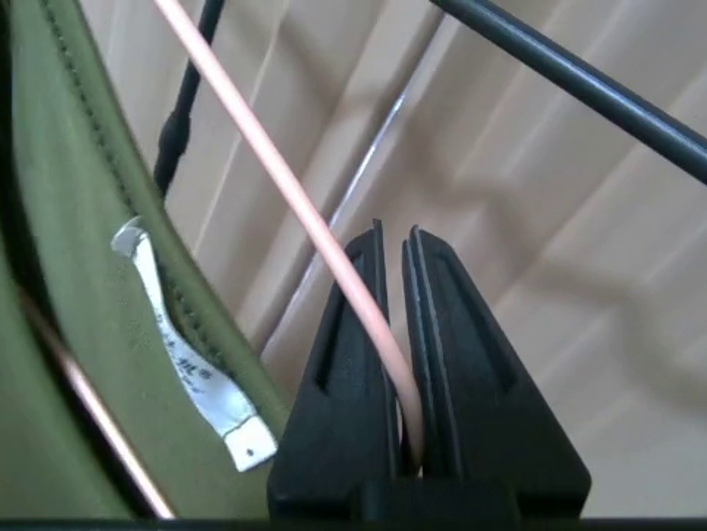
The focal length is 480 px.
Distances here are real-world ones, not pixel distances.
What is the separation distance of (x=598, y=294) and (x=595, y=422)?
0.672 ft

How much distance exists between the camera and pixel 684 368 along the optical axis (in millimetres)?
573

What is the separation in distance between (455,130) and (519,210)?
126 millimetres

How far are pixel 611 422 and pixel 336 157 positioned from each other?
53.6cm

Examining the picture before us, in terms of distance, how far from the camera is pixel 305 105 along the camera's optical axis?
0.65 metres

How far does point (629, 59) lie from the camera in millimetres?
474

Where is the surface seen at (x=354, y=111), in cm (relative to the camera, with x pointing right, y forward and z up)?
(0.2, 63.9, 20.6)

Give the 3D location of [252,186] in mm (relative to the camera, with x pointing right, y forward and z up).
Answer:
(-161, 769, 127)

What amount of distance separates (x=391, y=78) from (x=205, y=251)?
50.1 cm

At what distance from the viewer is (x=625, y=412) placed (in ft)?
2.09

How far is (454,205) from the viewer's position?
629mm

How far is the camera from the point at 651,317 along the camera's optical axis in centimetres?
57.0

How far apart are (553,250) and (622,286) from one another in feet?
0.30

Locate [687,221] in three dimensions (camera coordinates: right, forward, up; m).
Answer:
(0.367, 0.513, 0.048)

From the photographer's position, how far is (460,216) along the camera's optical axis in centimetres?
63.1

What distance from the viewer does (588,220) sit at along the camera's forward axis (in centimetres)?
55.6

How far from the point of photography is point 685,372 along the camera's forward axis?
0.57 m

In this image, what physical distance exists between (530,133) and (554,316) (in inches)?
9.52
